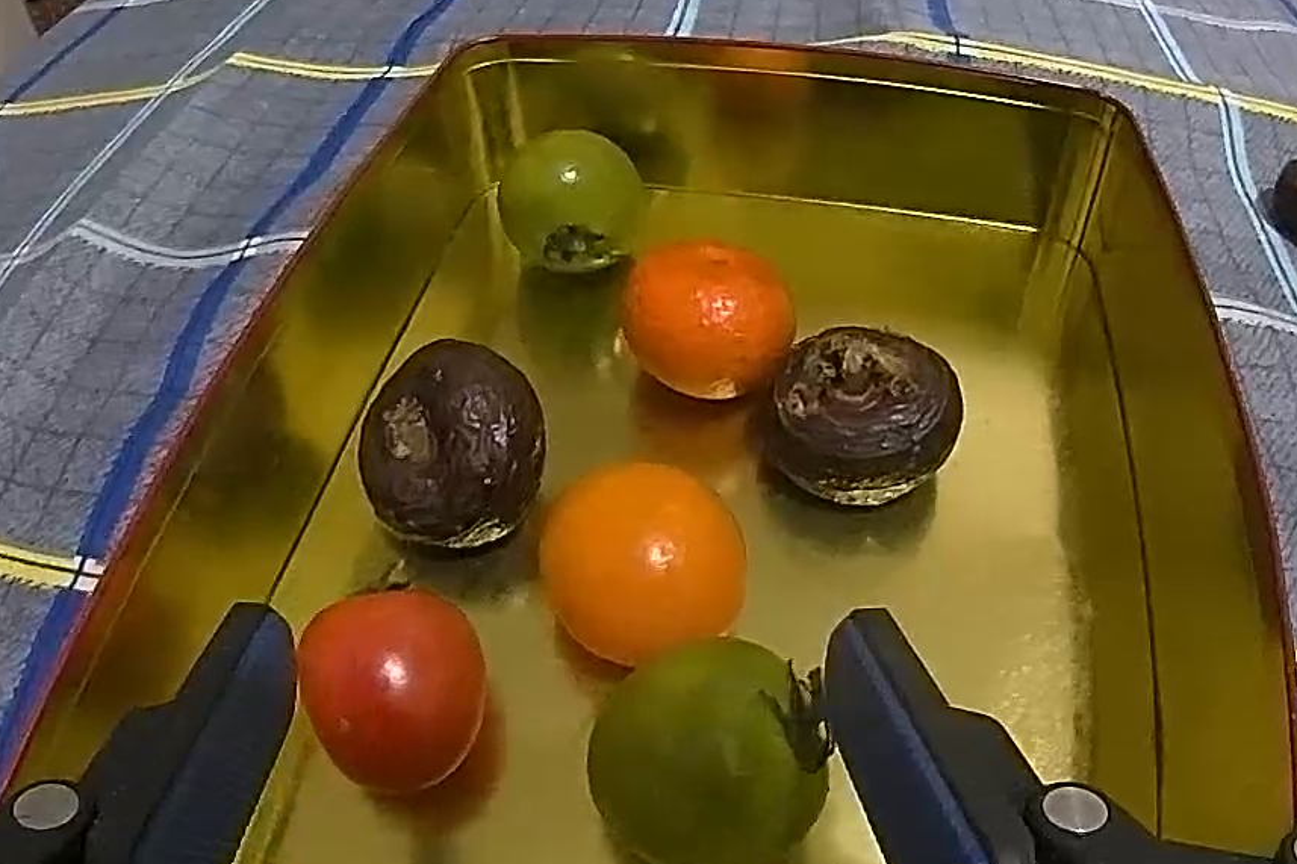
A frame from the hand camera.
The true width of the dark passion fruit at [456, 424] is 37 mm.
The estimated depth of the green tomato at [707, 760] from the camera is 119 mm.
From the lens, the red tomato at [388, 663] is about 139 mm away.
